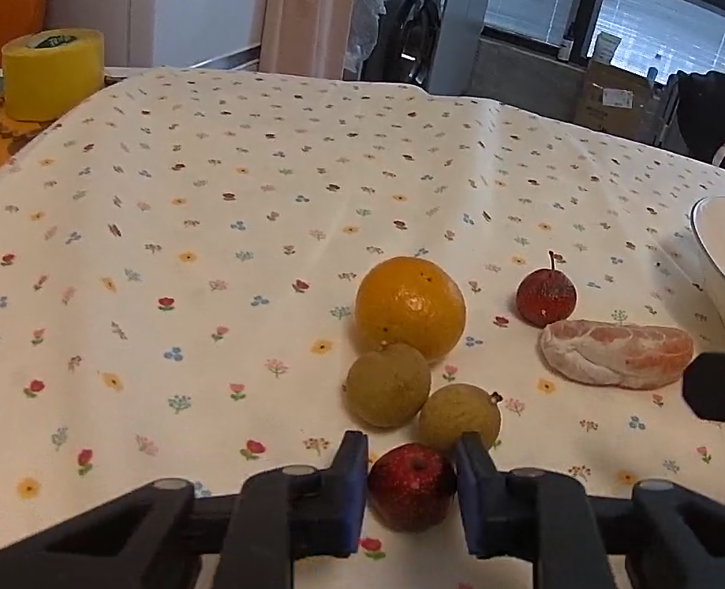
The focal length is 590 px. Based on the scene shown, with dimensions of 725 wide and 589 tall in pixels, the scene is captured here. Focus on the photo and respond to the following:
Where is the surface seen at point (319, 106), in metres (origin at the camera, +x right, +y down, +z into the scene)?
(-0.033, -0.140, 0.423)

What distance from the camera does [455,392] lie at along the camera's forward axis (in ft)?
0.574

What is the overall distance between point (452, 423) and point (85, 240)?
0.534 ft

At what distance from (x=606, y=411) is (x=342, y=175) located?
0.195 metres

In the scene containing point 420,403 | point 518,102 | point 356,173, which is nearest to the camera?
point 420,403

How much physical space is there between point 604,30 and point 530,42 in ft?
1.215

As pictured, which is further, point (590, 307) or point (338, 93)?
point (338, 93)

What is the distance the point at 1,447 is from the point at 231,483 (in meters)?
0.077

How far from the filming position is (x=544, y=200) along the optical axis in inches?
13.67

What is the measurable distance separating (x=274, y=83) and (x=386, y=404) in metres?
0.352

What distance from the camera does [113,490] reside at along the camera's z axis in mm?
150

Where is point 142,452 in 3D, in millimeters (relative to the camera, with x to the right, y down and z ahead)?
(-66, 46, 162)

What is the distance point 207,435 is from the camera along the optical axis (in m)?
0.176

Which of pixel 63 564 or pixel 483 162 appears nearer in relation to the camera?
pixel 63 564

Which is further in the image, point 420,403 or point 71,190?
point 71,190

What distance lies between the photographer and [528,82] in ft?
8.503

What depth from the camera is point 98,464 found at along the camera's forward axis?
0.155 metres

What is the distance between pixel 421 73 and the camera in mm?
1997

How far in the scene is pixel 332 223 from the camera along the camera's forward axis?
0.288m

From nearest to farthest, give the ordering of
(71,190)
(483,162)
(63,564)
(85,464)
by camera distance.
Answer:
1. (63,564)
2. (85,464)
3. (71,190)
4. (483,162)

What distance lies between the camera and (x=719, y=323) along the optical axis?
268 millimetres

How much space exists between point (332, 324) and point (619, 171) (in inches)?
12.01

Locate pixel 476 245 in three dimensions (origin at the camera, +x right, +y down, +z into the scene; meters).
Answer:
(0.057, -0.024, 0.288)
